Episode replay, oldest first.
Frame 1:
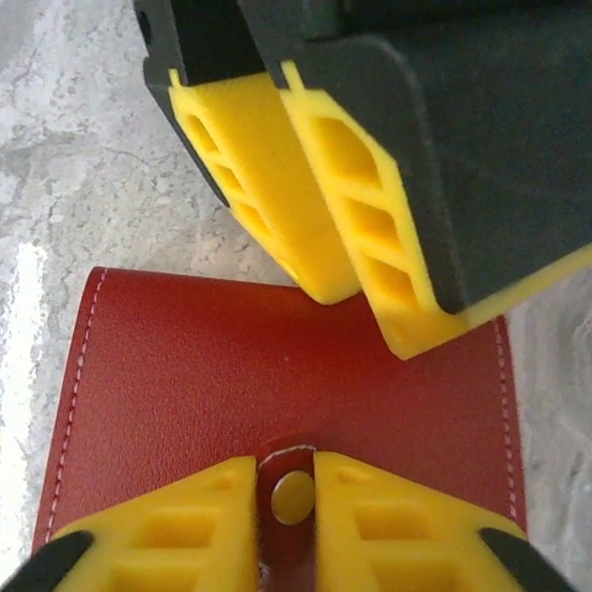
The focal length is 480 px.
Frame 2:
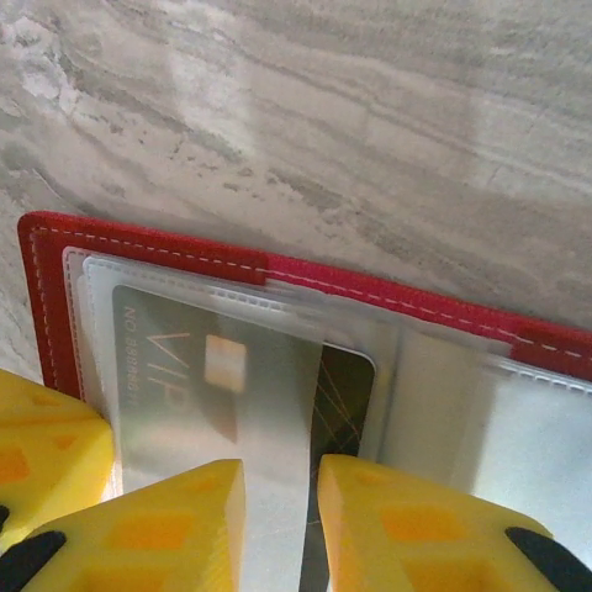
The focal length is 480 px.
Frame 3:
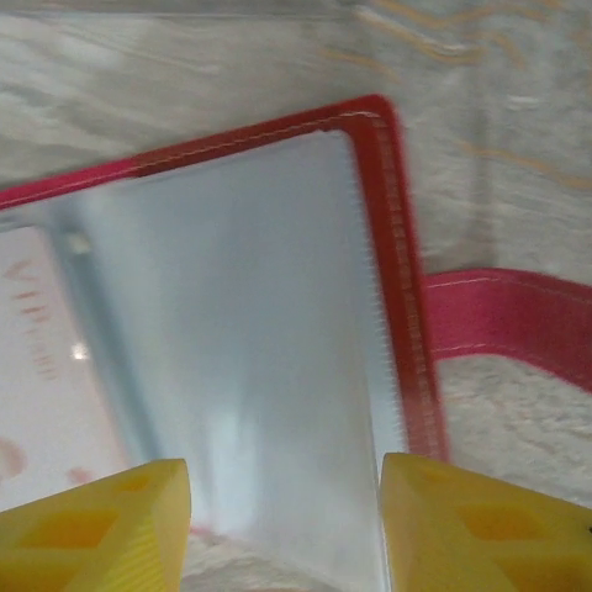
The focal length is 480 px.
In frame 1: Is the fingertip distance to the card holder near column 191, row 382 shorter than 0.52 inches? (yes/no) No.
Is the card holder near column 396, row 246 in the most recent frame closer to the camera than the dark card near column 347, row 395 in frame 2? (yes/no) No.
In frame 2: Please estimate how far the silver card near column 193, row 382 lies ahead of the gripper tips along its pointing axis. Roughly 0.5 inches.
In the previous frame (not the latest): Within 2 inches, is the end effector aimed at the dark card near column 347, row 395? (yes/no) Yes.
